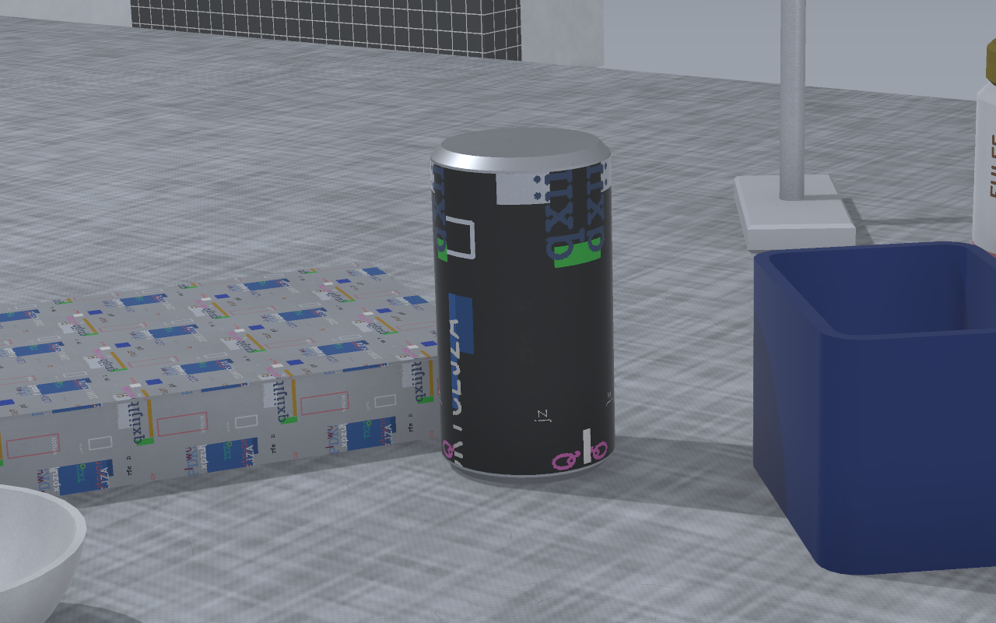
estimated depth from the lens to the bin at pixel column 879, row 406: 26.3 inches
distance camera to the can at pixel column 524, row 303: 29.6 inches
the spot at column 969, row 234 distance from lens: 44.4 inches
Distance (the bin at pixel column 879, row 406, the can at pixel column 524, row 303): 5.6 inches
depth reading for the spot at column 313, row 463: 31.6 inches
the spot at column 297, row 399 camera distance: 31.6 inches
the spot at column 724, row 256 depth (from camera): 43.1 inches
